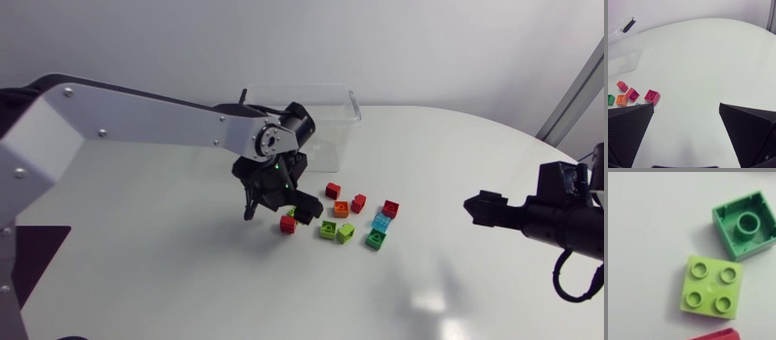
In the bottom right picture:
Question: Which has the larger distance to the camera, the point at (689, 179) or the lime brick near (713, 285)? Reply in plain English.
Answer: Checking the point at (689, 179) against the lime brick near (713, 285), the farther from the camera turns out to be the point at (689, 179).

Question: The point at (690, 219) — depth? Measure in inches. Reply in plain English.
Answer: From the viewpoint of this photo, the point at (690, 219) is 6.6 in away.

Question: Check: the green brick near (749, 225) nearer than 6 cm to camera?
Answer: Nope

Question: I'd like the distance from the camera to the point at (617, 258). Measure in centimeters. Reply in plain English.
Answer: Relative to the camera, the point at (617, 258) sits at a depth of 16.6 cm.

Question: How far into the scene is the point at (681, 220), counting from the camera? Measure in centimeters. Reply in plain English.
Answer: The distance between the lens and the point at (681, 220) is 16.8 cm.

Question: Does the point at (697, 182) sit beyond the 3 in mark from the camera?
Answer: Yep

